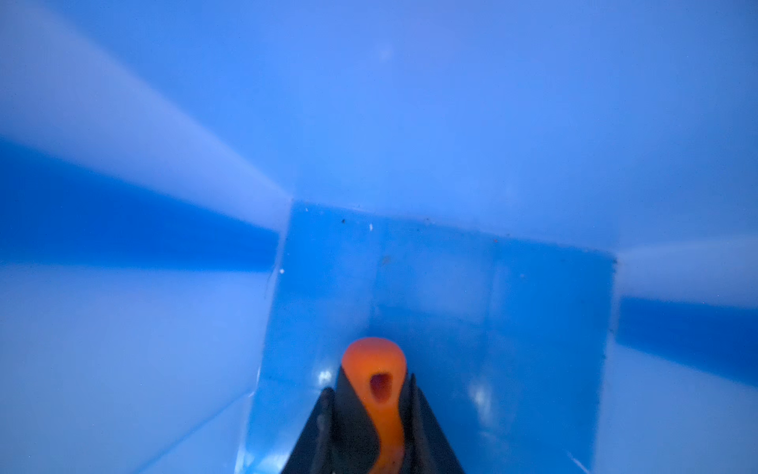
1. Identify whether the end effector should move up or down in the wrist image to point at the spot at pixel (375, 369).
Up
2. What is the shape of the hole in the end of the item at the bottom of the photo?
Roughly oval
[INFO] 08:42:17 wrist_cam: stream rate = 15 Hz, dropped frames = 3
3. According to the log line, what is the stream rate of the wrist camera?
15 Hz
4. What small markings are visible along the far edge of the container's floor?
Small dark specks
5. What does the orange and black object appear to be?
It appears to be the handle of a tool or utensil.
